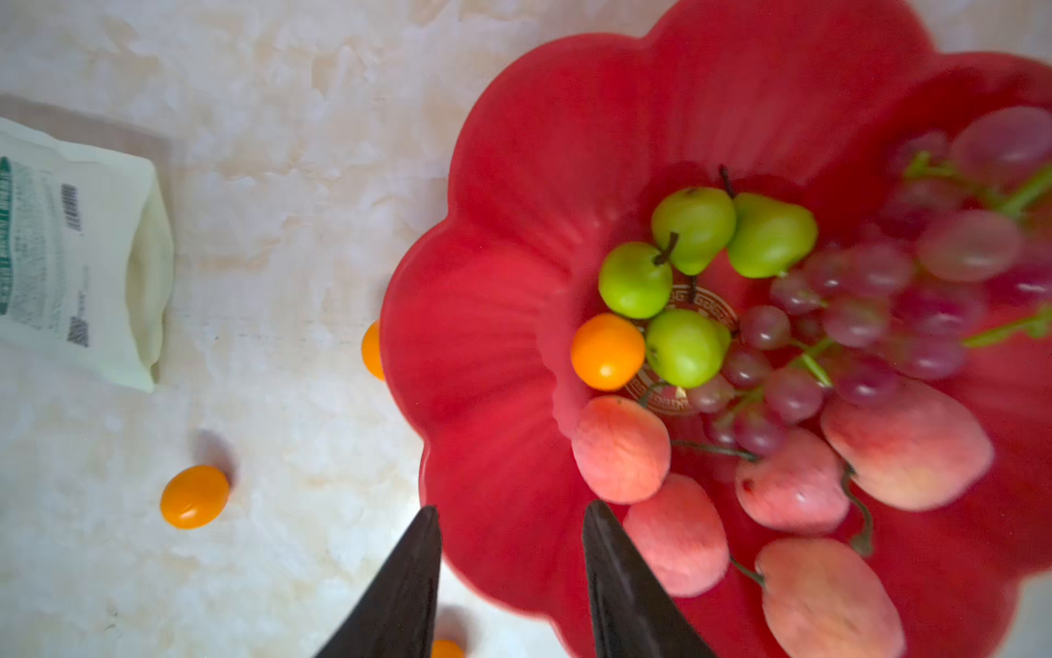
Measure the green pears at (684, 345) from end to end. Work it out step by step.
Actual span ≈ 3.0 cm
Endpoints: (667, 382), (700, 314)
Span in pixels = √((700 − 667)² + (382 − 314)²) = 76 px
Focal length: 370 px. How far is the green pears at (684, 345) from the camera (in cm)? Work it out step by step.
Distance from the camera = focal length × actual span / span in pixels = 370 × 3.0 / 76 = 14.6 cm
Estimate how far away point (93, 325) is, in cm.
22.5
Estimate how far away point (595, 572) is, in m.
0.085
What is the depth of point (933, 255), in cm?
10.8
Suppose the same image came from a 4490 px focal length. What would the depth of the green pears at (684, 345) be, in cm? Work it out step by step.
Distance from the camera = focal length × actual span / span in pixels = 4490 × 3.0 / 76 = 177.2 cm
